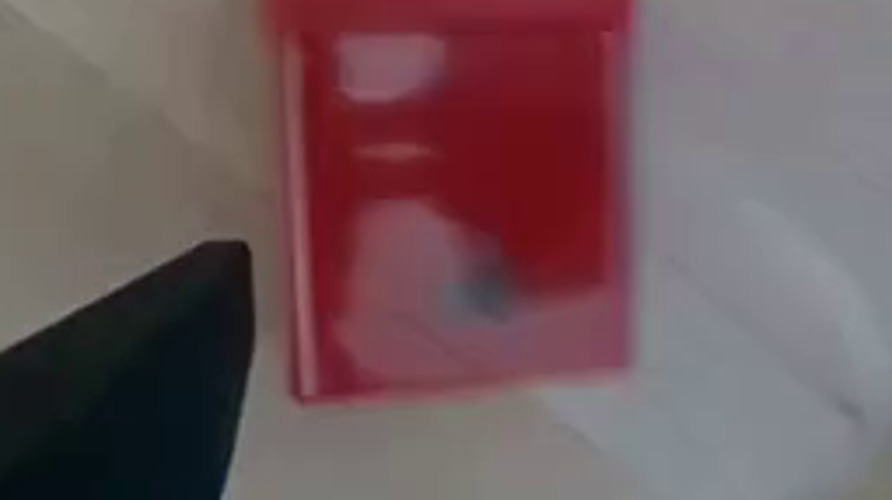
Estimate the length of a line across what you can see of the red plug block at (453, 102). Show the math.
Physical size ≈ 4.8 cm
Edge pixels: (285, 113), (627, 91)
Apparent size = √((627 − 285)² + (113 − 91)²) = 343 px
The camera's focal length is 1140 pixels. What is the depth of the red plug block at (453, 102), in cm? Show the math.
Depth = focal length × physical size / apparent size = 1140 × 4.8 / 343 = 16.0 cm
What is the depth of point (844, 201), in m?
0.183
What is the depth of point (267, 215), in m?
0.158
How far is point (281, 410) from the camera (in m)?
0.161
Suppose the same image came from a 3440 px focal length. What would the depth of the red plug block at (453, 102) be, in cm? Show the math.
Depth = focal length × physical size / apparent size = 3440 × 4.8 / 343 = 48.1 cm
